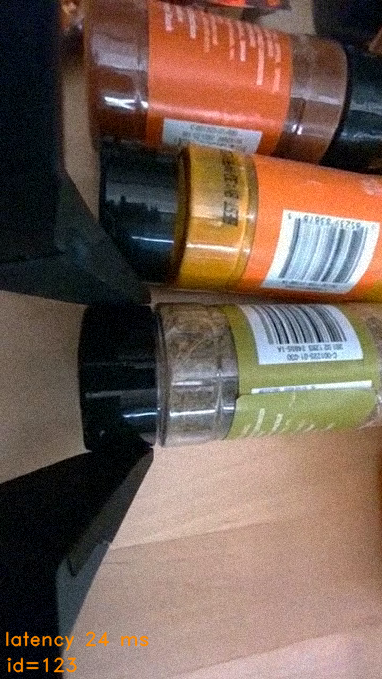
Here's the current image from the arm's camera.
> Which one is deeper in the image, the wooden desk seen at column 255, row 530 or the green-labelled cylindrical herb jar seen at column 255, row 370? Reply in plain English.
Of the green-labelled cylindrical herb jar seen at column 255, row 370 and the wooden desk seen at column 255, row 530, the one sitting further away is the wooden desk.
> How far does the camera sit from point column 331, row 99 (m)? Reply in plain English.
Along the camera's viewing axis, point column 331, row 99 is 0.112 m out.
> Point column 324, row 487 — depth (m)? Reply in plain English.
Point column 324, row 487 appears at a camera distance of 0.147 m.
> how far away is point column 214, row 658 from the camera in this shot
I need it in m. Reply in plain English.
The distance from the camera to point column 214, row 658 is 0.130 m.
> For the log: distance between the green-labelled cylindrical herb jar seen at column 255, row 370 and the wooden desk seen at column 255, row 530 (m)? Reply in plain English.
The distance from the green-labelled cylindrical herb jar seen at column 255, row 370 to the wooden desk seen at column 255, row 530 is 0.081 m.
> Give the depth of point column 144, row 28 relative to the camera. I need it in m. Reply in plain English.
From the viewpoint of this photo, point column 144, row 28 is 0.097 m away.
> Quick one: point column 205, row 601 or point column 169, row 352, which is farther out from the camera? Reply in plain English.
From the camera's viewpoint, the farther of point column 169, row 352 and point column 205, row 601 is point column 205, row 601.
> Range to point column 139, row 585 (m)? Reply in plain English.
Point column 139, row 585 sits 0.126 m from the camera.
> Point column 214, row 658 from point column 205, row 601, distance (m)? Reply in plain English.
As the crow flies, point column 214, row 658 to point column 205, row 601 is 0.021 m.
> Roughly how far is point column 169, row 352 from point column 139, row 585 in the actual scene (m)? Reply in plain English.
In the real scene, point column 169, row 352 and point column 139, row 585 are separated by 0.095 m, point to point.
